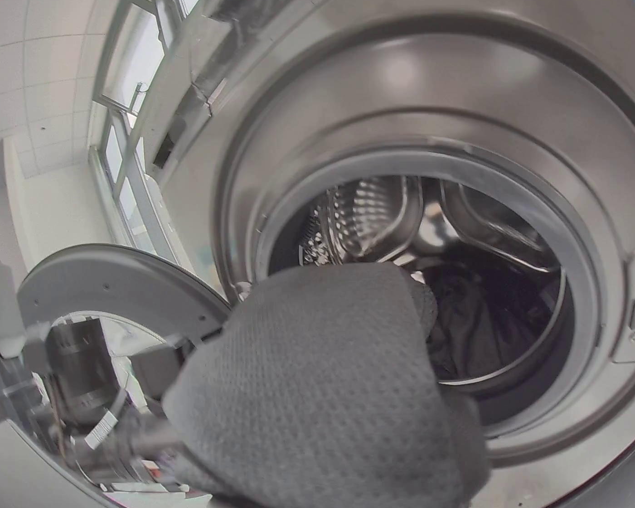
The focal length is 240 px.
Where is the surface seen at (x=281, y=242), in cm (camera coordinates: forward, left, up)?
(23.2, 3.6, 1.1)

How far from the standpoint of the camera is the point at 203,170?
24.1cm

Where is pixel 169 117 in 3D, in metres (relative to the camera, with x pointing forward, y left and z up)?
(0.236, 0.186, 0.165)

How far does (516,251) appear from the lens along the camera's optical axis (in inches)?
13.15

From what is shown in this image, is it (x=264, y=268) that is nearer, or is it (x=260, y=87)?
(x=260, y=87)

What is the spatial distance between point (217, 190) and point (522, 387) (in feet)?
1.264

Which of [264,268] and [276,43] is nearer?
[276,43]

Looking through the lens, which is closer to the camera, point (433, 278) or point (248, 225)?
point (248, 225)

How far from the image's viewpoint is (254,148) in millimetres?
192

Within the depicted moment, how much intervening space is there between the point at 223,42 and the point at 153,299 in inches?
11.17

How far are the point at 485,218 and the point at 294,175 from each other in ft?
1.136

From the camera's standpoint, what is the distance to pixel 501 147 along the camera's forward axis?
0.321ft

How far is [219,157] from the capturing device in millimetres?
217

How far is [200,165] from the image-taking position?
9.46 inches

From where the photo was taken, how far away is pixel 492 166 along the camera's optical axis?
0.103 meters

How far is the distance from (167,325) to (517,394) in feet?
1.312

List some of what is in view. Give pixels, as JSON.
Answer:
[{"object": "garment", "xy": [327, 399]}]

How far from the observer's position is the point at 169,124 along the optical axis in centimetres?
24.0
